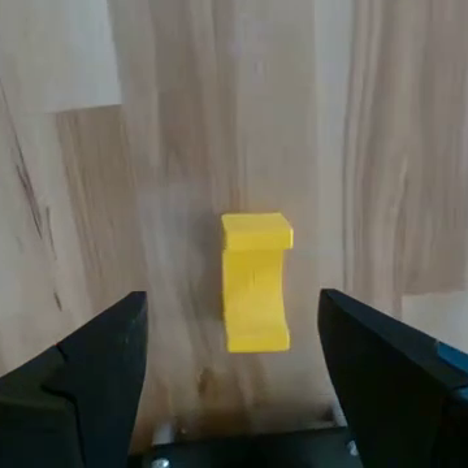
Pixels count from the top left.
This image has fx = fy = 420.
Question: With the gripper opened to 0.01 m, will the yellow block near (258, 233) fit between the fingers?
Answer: no

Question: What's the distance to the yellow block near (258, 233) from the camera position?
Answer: 0.191 m.

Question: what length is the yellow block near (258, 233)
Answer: Approximately 0.066 m.

